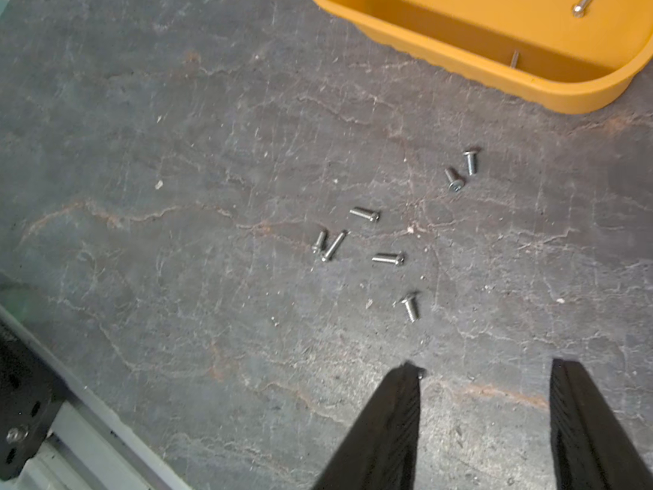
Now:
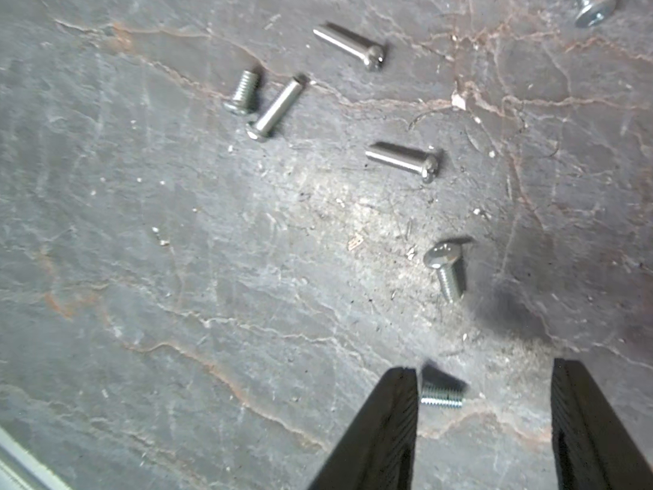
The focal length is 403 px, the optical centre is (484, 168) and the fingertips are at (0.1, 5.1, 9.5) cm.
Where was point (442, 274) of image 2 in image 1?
[407, 309]
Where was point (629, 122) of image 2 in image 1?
[479, 226]
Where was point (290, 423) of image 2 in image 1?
[336, 417]
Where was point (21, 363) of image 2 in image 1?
[188, 416]
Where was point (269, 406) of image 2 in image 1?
[326, 409]
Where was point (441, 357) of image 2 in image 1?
[412, 356]
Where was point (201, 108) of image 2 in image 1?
[299, 253]
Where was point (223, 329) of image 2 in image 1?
[303, 367]
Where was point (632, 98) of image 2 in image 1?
[478, 216]
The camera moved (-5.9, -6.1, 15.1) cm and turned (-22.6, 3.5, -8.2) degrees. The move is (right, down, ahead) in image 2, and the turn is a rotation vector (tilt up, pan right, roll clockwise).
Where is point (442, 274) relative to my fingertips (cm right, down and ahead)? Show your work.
Match in image 1: (407, 309)
Lens distortion: small, but non-square pixels can throw off triangulation
Depth by eye ~ 12.4 cm
Right of the camera ~ -1.3 cm
Down from the camera ~ 3.0 cm
From the fingertips = (right, down, depth) - fingertips = (-1.3, 3.0, 12.4) - (0.1, 5.1, 9.5) = (-1.4, -2.1, 2.9) cm
Between the fingers? no
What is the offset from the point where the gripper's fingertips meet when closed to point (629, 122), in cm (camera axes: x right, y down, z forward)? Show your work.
Match in image 1: (479, 226)
Lens distortion: small
Without the rotation = (479, 226) rotated by (22.6, -3.5, 8.2) degrees = (457, 62)
Parallax in x = 457 - 629 = -172 px
Pixels from centre = 457 - 484 = -27 px
Depth = (focal length * move right - pixels from centre * move ahead) / parallax = (403 * (-5.9) - (-27) * 15.1) / (-172) = (-2377.7 - (-407.7)) / (-172) = -1970 / (-172) = 11.5 cm
Right of the camera = (x - centre x) * depth / focal length = (629 - 484) * 11.5 / 403 = 4.1 cm
Down from the camera = (y - centre y) * depth / focal length = (122 - 168) * 11.5 / 403 = -1.3 cm
From the fingertips = (right, down, depth) - fingertips = (4.1, -1.3, 11.5) - (0.1, 5.1, 9.5) = (4.0, -6.4, 2.0) cm
Between the fingers? no
